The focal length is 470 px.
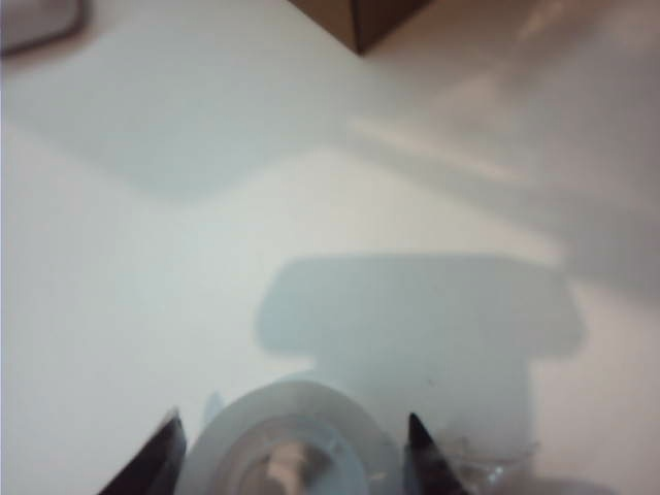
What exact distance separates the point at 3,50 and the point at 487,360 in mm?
198

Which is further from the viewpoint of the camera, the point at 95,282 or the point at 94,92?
the point at 94,92

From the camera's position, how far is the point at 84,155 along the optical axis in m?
0.157

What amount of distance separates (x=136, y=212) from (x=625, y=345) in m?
0.143

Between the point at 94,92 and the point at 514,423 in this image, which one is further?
the point at 94,92

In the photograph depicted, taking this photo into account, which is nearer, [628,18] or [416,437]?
[416,437]

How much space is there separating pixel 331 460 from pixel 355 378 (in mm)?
26

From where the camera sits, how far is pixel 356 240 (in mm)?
136

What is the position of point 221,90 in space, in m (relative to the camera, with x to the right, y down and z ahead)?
(-0.040, -0.055, 0.162)

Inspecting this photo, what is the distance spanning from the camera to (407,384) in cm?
12.0

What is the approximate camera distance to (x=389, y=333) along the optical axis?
126 mm

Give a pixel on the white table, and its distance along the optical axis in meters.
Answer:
(207, 228), 0.143 meters

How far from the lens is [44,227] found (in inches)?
5.85

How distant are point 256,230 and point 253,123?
3.9 centimetres

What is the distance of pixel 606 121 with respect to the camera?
0.143 meters

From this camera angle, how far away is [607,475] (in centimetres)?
10.9

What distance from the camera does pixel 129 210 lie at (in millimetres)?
148

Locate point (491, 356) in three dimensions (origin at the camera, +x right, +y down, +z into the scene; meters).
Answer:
(0.039, 0.028, 0.121)

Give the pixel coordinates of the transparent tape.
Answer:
(284, 444)
